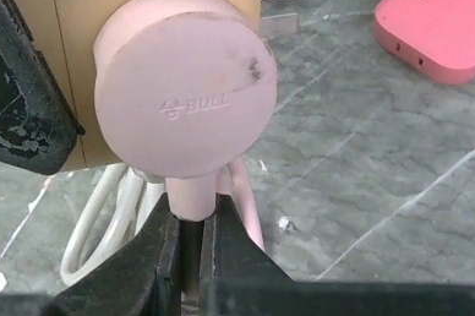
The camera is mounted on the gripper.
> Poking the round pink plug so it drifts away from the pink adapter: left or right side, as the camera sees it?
right
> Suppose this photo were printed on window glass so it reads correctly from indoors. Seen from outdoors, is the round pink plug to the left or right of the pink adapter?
right
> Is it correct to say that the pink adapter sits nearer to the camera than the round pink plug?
no
